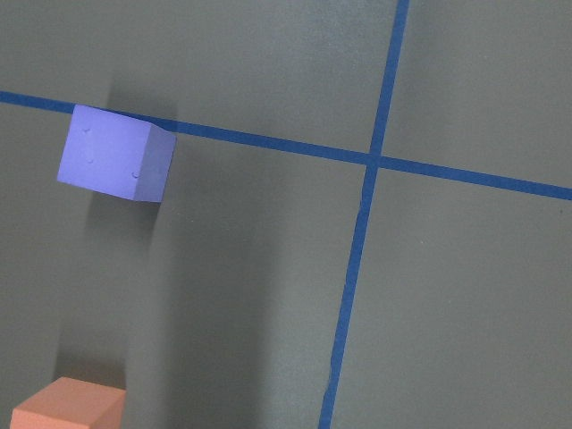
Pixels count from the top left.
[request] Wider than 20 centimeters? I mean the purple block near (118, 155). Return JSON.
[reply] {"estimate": false}
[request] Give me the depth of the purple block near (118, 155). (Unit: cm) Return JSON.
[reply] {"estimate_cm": 30.6}
